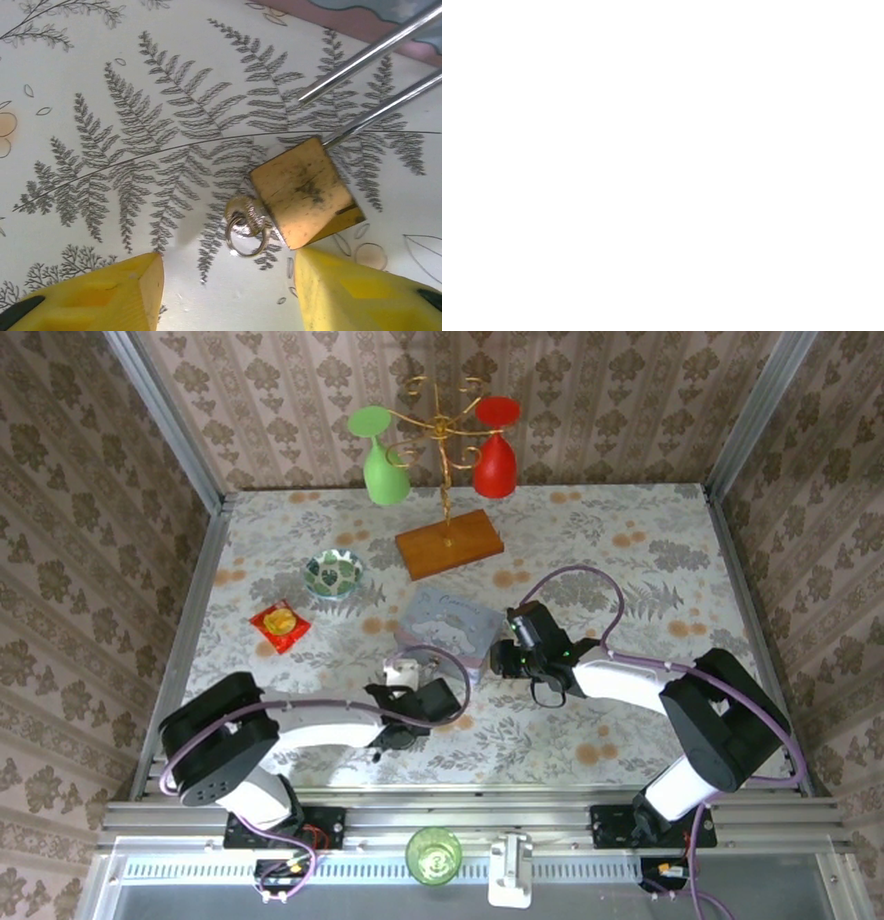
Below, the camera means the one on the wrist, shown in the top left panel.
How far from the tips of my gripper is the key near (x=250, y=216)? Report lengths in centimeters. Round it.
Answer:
2 cm away.
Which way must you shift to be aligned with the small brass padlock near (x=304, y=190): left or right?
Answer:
Looks like right.
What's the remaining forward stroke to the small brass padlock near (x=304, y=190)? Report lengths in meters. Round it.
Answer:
Around 0.01 m to go.
